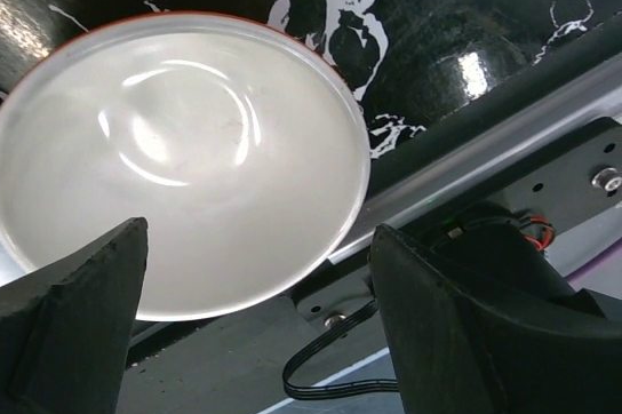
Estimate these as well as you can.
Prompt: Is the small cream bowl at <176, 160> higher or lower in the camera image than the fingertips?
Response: higher

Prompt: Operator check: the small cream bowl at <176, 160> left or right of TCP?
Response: left

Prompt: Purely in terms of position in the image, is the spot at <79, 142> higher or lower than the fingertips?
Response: higher

